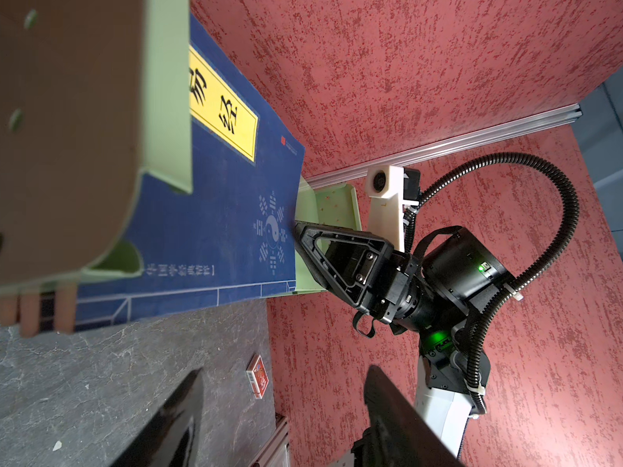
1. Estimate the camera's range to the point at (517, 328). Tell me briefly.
About 0.753 m from the camera.
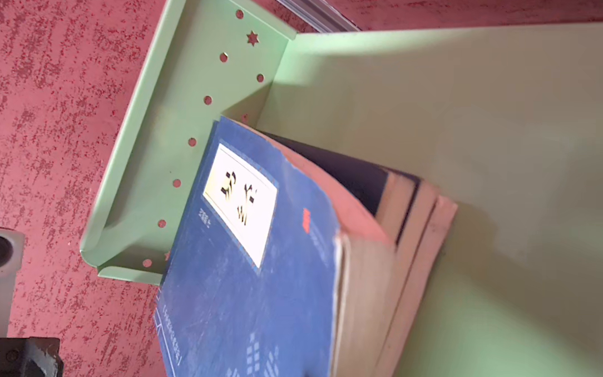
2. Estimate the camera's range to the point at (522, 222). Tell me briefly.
About 0.118 m from the camera.
